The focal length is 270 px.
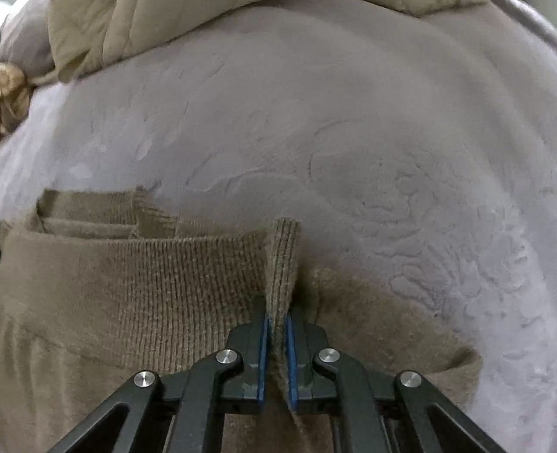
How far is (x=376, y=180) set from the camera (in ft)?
0.409

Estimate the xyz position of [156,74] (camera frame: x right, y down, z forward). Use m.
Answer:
(-0.104, -0.132, 0.186)

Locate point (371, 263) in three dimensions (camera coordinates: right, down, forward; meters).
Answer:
(0.041, 0.016, 0.113)

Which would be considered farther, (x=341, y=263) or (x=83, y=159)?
(x=83, y=159)

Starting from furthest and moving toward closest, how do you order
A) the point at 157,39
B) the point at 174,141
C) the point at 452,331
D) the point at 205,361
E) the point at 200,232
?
the point at 157,39 > the point at 174,141 > the point at 200,232 > the point at 452,331 > the point at 205,361

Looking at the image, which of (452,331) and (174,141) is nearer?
(452,331)

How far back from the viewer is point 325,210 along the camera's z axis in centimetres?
12.5

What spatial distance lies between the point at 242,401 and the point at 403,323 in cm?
7.2

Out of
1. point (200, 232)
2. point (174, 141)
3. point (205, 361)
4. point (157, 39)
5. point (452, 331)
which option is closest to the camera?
point (205, 361)

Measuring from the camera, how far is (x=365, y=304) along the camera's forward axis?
0.103 meters

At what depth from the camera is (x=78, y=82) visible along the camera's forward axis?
0.227 meters

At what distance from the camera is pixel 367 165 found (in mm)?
128

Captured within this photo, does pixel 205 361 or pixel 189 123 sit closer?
pixel 205 361

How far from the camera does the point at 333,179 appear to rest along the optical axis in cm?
12.9

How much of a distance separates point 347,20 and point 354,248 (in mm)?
191

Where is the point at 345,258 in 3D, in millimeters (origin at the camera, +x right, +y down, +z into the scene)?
(30, 14, 116)

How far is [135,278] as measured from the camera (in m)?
0.127

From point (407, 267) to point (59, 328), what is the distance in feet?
0.681

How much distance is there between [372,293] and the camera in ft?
0.343

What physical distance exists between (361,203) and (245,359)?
0.283 feet

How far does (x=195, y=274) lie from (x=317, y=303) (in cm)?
5.8

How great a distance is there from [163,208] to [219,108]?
0.073m

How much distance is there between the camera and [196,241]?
125 mm
